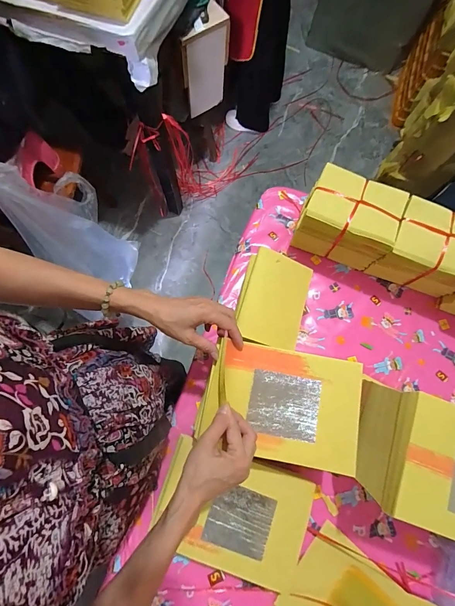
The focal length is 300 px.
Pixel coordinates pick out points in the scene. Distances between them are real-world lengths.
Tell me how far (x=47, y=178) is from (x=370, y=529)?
51.96 inches

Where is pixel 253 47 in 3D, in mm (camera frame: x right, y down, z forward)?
(101, -1002, 1190)

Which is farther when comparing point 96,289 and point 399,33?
point 399,33

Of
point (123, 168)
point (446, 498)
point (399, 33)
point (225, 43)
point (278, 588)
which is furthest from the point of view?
point (399, 33)

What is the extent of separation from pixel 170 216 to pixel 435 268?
1.219m

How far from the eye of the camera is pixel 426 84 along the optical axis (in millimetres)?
1339

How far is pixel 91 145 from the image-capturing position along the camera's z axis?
119.6 centimetres

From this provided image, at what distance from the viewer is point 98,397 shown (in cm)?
39.0

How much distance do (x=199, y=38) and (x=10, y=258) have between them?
1030mm

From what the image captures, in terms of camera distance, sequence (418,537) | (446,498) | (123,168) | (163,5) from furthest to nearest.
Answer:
1. (123,168)
2. (163,5)
3. (418,537)
4. (446,498)

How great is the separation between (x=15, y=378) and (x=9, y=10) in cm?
101.1

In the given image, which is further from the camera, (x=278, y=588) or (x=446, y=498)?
(x=278, y=588)

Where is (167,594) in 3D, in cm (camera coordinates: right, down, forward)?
(-10.0, 48.3, 50.3)

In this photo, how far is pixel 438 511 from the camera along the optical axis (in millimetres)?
387

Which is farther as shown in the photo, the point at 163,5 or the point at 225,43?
the point at 225,43

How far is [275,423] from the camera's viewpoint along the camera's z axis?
1.503 ft

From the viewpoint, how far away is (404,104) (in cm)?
152.3

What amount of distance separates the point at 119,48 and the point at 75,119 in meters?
0.492

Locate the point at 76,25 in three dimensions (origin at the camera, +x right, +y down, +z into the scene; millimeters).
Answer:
(-368, -677, 741)

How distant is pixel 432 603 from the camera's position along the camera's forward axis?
504mm

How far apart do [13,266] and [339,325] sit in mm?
564

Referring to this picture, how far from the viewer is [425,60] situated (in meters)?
1.391

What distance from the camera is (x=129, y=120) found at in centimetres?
116.8
